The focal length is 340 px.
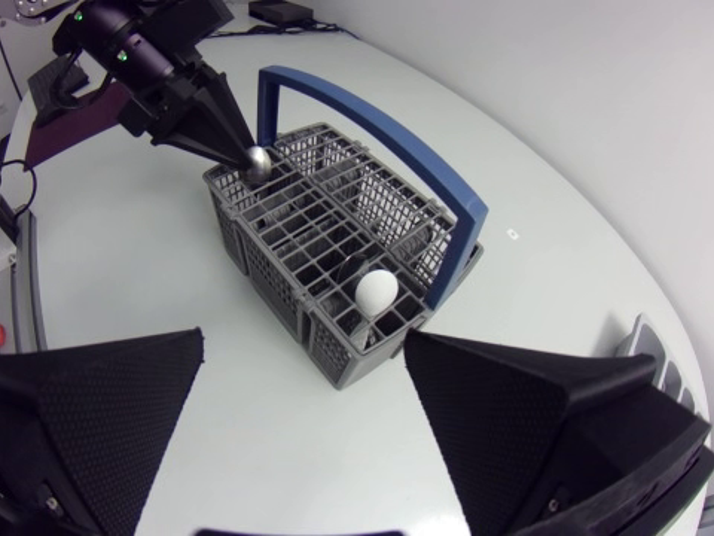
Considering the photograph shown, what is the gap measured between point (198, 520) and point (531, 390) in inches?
12.26

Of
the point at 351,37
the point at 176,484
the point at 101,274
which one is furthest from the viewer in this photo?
the point at 351,37

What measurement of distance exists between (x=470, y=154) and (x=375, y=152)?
0.182m

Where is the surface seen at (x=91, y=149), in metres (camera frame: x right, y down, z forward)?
(-0.470, -0.212, 0.441)

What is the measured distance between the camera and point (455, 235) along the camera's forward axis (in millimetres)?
184

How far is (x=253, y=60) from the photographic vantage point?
0.673 m

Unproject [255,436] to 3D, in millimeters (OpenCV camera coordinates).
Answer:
(-88, 157, 273)

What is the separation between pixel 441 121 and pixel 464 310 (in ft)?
1.325

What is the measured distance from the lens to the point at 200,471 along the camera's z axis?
243 millimetres

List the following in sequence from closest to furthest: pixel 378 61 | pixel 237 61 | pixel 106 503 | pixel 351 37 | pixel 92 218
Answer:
pixel 106 503
pixel 92 218
pixel 237 61
pixel 378 61
pixel 351 37

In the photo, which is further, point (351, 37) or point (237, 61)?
point (351, 37)

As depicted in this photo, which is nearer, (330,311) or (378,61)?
(330,311)

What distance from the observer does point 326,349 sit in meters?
0.259

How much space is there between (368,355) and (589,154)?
61.7 centimetres

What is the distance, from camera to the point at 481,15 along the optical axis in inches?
20.92

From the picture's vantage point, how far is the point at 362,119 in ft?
0.614

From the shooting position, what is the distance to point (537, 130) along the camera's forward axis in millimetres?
598

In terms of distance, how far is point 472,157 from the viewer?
0.556 metres

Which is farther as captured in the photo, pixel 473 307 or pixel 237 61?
pixel 237 61

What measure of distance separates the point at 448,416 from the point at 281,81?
9.28 inches

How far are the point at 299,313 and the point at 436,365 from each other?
176 millimetres

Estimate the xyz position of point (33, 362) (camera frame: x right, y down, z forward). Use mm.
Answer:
(-54, 18, 36)

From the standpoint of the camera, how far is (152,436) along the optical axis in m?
0.061
